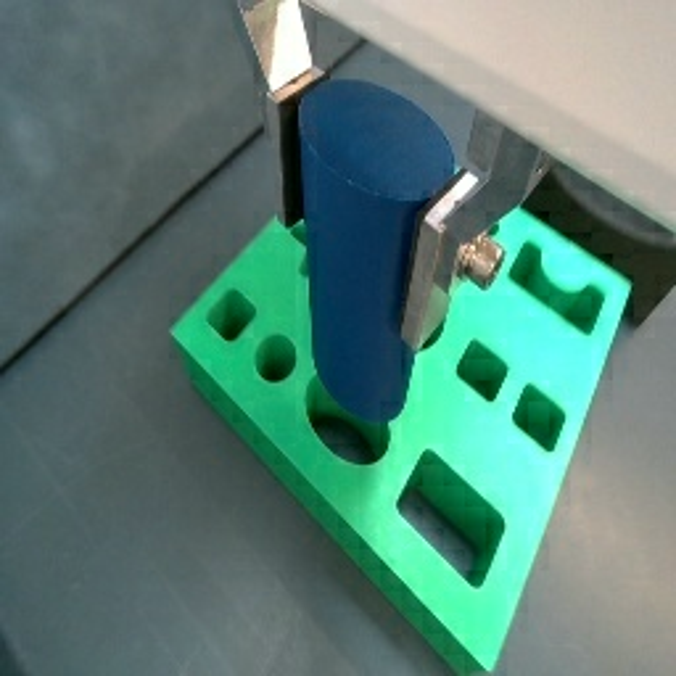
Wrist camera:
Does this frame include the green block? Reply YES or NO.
YES
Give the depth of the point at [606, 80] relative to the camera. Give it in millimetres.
It's about 58 mm away.
